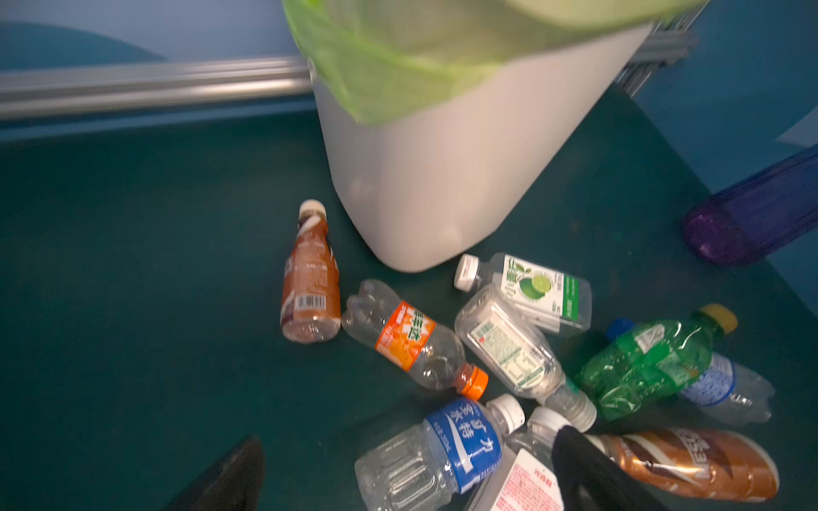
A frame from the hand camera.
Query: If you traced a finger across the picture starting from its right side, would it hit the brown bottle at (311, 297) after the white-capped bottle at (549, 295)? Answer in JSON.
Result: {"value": "yes"}
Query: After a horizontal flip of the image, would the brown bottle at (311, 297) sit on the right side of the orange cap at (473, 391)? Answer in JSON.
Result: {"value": "yes"}
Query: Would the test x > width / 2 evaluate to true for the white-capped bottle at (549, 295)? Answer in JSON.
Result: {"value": "yes"}
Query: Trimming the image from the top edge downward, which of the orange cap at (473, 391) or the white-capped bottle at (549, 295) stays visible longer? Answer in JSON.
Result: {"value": "the orange cap"}
